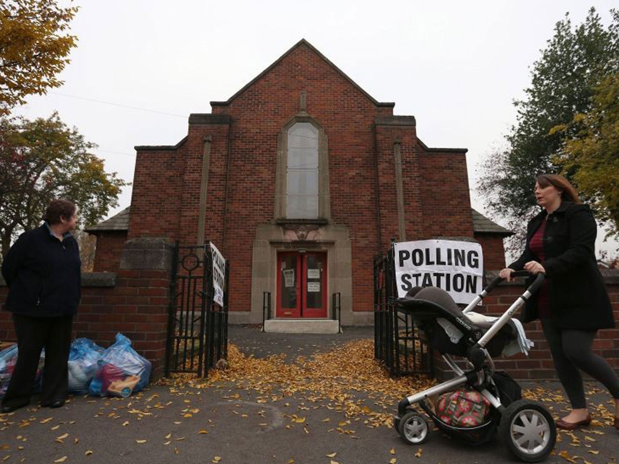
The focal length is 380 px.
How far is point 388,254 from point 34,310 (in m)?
3.90

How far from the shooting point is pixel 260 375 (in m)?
5.06

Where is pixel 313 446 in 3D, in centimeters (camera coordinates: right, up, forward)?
(3, -151, 270)

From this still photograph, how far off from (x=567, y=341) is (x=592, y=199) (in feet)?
51.7

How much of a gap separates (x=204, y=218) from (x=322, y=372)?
7.43 m

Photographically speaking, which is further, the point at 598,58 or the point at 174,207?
the point at 598,58

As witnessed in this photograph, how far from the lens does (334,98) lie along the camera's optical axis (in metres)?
12.9

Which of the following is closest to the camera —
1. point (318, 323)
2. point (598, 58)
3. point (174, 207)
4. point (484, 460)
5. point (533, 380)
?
point (484, 460)

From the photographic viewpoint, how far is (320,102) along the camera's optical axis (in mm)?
12793

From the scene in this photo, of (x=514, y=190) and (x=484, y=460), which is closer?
(x=484, y=460)

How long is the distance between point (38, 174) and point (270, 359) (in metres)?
23.4

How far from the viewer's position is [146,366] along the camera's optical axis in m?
4.08

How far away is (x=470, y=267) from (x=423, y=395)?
2.19 metres

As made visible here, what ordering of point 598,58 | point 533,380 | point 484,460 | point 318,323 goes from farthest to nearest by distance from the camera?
point 598,58, point 318,323, point 533,380, point 484,460

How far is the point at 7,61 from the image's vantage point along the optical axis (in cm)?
781

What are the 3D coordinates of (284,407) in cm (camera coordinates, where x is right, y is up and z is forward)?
(-24, -165, 361)

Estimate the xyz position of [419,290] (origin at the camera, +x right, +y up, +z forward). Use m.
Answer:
(0.85, -0.45, 2.94)

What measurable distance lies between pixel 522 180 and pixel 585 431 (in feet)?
65.1

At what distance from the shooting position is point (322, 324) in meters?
10.2

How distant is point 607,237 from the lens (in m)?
14.4

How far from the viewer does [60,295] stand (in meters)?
3.60

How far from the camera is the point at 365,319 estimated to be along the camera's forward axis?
11.2 metres

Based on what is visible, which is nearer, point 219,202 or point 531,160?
point 219,202
